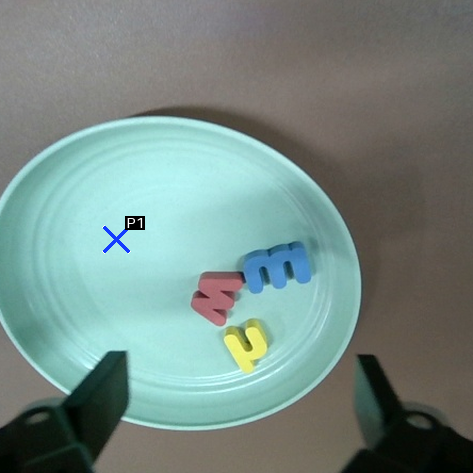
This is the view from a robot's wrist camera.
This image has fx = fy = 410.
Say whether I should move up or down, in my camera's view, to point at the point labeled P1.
Up.
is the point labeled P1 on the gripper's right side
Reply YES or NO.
NO.
